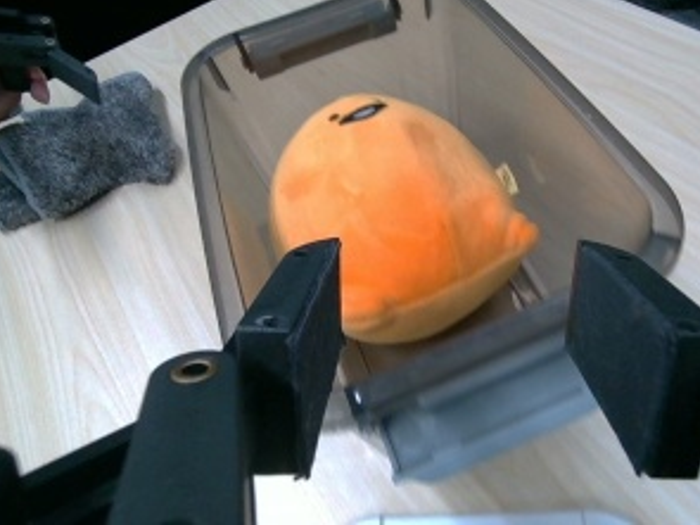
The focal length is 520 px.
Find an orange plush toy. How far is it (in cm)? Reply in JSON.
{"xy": [385, 186], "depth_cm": 23.3}
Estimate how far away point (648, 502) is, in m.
0.237
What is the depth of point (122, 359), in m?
0.327
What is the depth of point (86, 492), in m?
0.061
